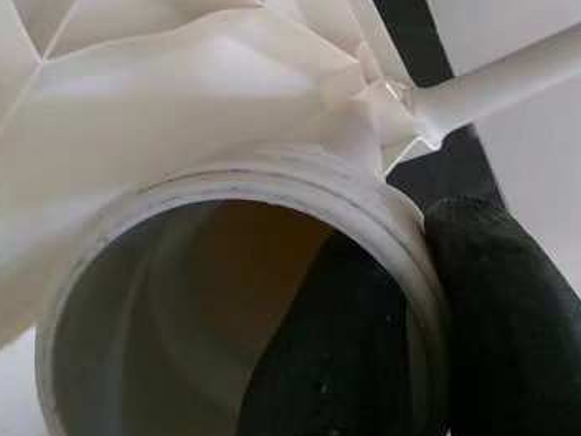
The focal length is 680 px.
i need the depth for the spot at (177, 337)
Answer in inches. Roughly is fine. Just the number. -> 4
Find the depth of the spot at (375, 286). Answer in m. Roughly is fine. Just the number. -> 0.07
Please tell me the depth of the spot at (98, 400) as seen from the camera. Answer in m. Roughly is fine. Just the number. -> 0.09
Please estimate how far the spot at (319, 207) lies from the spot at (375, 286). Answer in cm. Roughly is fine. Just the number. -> 1
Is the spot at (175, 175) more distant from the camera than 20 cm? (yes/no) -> No
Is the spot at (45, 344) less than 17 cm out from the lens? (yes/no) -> Yes
